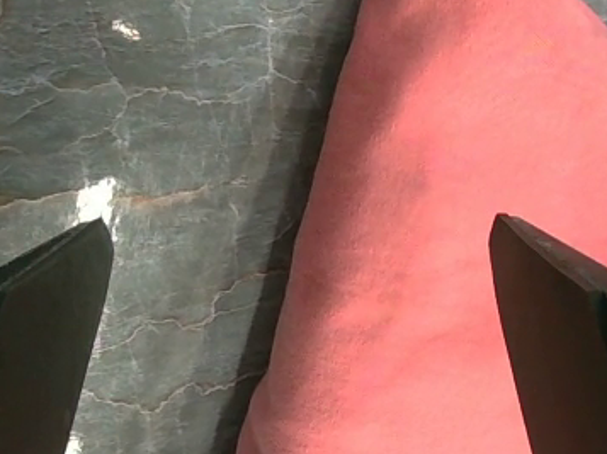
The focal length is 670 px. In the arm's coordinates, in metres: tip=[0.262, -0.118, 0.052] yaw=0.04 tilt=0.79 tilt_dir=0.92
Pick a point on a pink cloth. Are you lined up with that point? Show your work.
Pink cloth: at (490, 97)
Going straight down, the gripper lands at: (214, 178)
Error right in the picture ≈ 0.073 m
Error up in the picture ≈ 0.019 m
Picture right, in the arm's axes = (cos(yaw), sin(yaw)) = (cos(0.04), sin(0.04)) = (0.999, 0.040)
Picture up, in the arm's axes = (-sin(yaw), cos(yaw)) = (-0.040, 0.999)
Move = error right × picture right + error up × picture up = 0.073 × (0.999, 0.040) + 0.019 × (-0.040, 0.999) = (0.072, 0.022) m
New position = tip + move = (0.262, -0.118) + (0.072, 0.022) = (0.334, -0.096) m
Length of the move = √(0.072² + 0.022²) = 0.075 m
Lined up (within 0.02 m)? 0.075 ≥ 0.02, so no
